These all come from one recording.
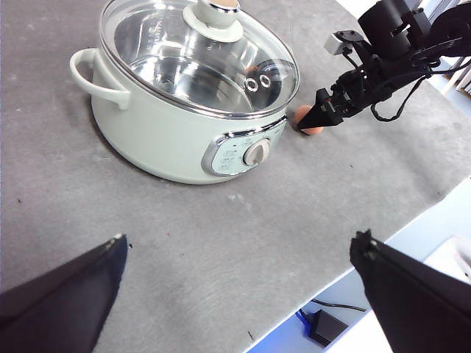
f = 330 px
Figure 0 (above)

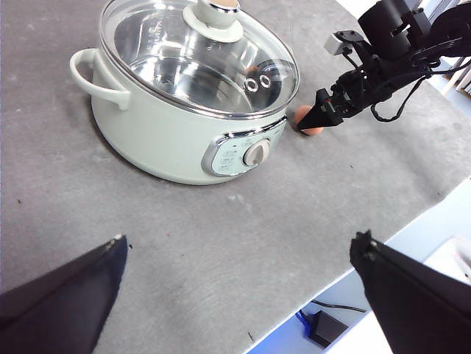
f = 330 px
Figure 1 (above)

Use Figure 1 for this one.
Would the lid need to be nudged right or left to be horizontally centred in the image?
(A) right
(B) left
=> (A) right
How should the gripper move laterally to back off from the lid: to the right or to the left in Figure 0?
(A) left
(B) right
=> (B) right
